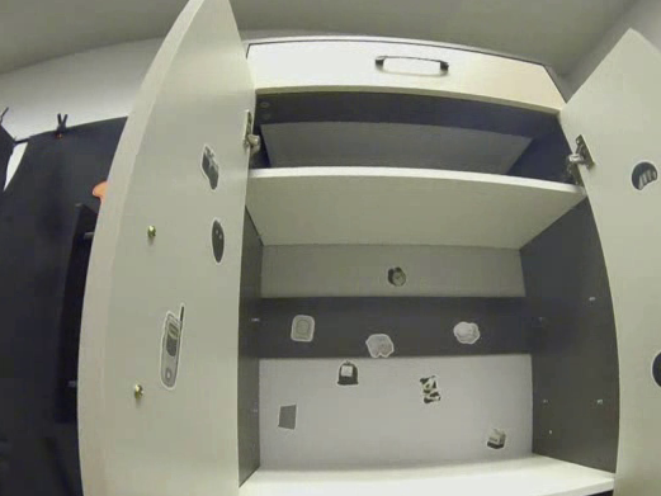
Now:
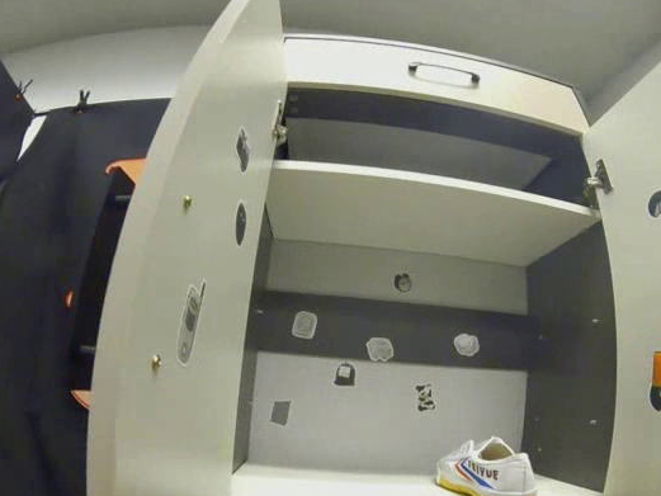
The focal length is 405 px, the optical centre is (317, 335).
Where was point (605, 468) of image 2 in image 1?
[616, 448]
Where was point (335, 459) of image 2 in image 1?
[348, 459]
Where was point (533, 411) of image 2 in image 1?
[540, 394]
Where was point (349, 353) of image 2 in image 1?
[349, 352]
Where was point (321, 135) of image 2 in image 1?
[297, 138]
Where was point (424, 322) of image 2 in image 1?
[422, 314]
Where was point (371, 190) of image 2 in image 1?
[350, 190]
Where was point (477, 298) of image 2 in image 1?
[473, 285]
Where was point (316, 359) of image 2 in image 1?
[317, 361]
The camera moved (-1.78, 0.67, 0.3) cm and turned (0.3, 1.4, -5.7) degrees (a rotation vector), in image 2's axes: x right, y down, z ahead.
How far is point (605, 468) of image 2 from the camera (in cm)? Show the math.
In image 1: (616, 448)
Lens distortion: too large to triangulate
Depth by eye ≈ 38.8 cm
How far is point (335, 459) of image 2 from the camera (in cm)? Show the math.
In image 1: (348, 459)
Lens distortion: too large to triangulate
Depth by eye ≈ 62.0 cm
